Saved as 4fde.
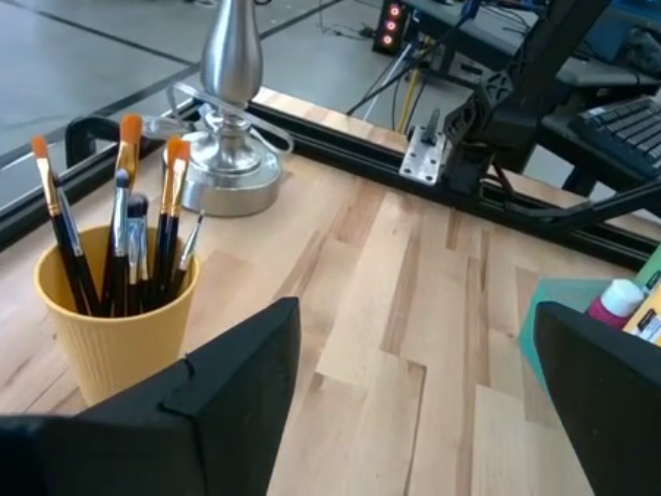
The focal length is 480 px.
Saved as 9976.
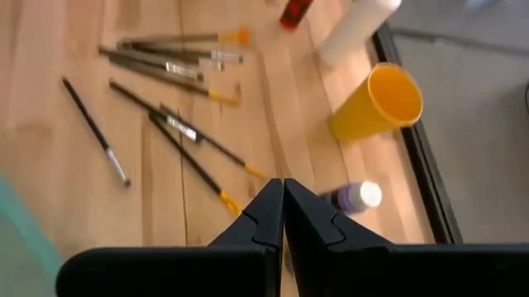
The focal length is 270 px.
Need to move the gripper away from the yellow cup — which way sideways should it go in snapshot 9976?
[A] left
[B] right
[A] left
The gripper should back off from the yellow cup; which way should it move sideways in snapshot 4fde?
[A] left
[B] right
[B] right
